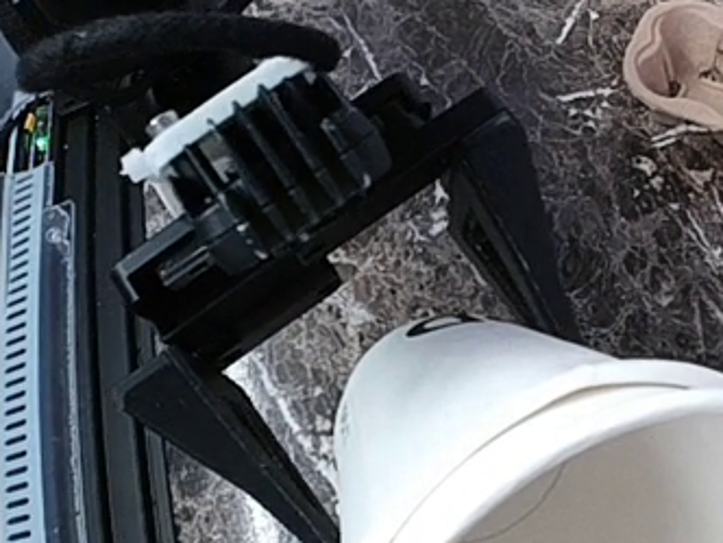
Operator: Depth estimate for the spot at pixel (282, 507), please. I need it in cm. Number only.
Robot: 19.5
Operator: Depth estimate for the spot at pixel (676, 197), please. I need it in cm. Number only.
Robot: 42.6
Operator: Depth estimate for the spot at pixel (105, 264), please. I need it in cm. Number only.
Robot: 50.5
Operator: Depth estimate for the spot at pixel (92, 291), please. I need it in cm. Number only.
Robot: 49.6
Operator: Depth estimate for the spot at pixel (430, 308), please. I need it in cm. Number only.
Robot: 42.8
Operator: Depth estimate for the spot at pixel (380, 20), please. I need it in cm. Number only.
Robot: 56.4
